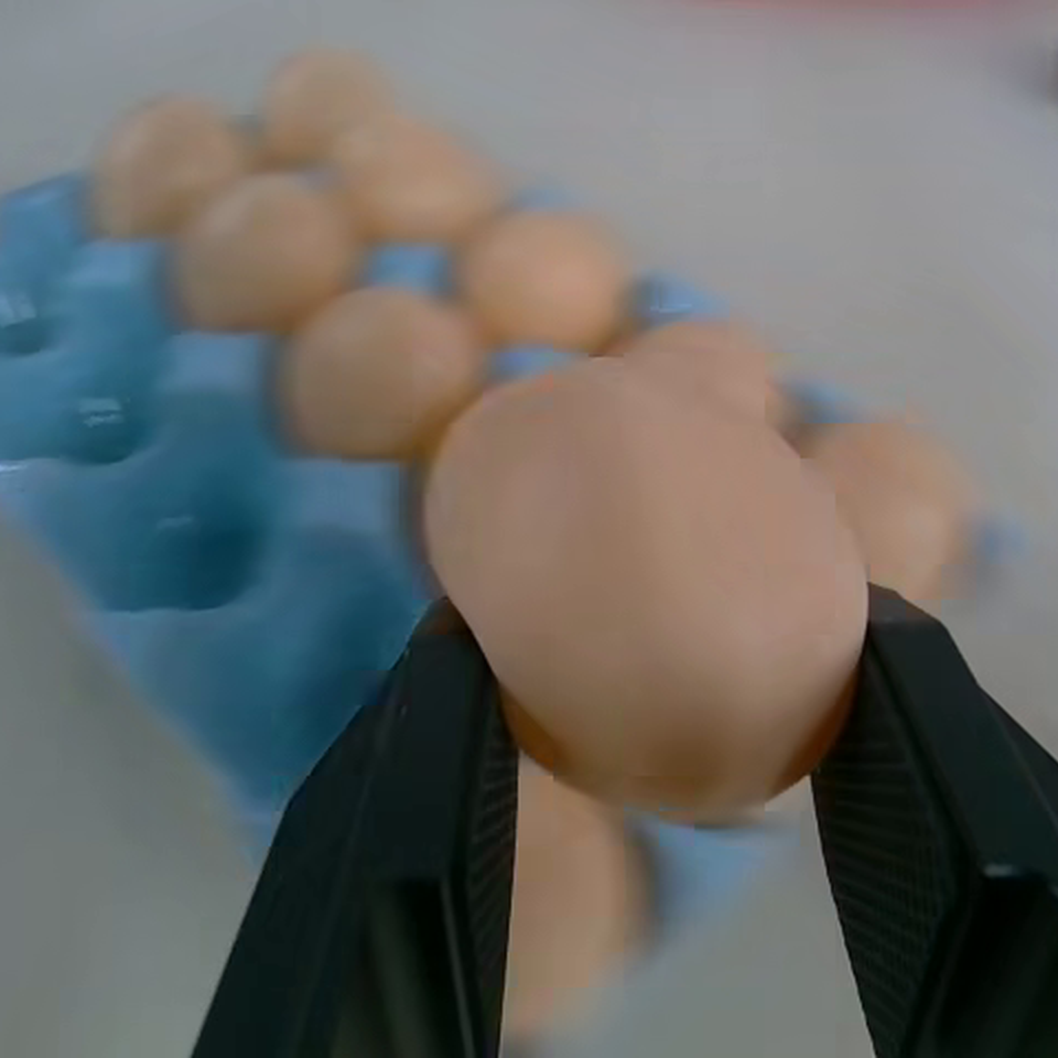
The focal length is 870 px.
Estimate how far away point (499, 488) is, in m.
0.076
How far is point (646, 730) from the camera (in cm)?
6.8
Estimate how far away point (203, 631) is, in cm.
14.1
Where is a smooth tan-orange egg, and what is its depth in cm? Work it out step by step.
Pixel: (519, 265)
Endpoints: (458, 269), (627, 287)
Span in the image = √((627 − 458)² + (287 − 269)²) = 170 px
Actual span ≈ 3.8 cm
Depth = focal length × actual span / span in the image = 870 × 3.8 / 170 = 19.4 cm
